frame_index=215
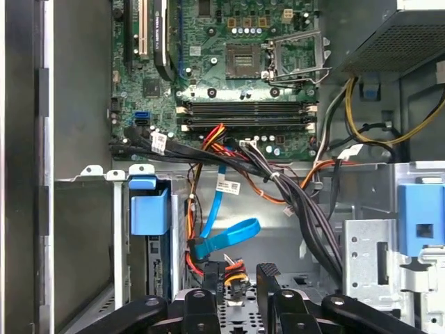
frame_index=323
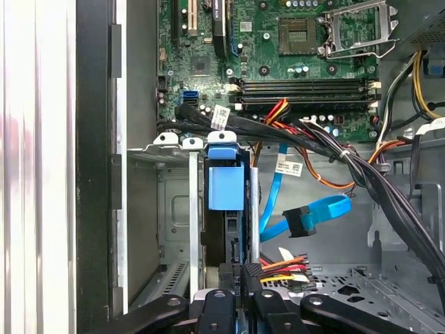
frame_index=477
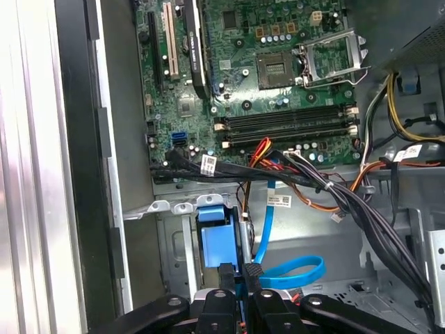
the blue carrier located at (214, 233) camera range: 7 inches
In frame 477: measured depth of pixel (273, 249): 13 inches
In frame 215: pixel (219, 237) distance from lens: 9 inches
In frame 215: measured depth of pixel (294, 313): 4 inches
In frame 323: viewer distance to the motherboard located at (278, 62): 12 inches
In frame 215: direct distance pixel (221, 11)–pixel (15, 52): 9 inches
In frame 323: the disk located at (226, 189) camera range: 7 inches
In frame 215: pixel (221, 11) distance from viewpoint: 13 inches
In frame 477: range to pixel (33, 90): 14 inches
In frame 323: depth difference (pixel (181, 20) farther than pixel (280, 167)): 2 inches
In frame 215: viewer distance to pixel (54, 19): 8 inches
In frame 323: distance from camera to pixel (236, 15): 12 inches
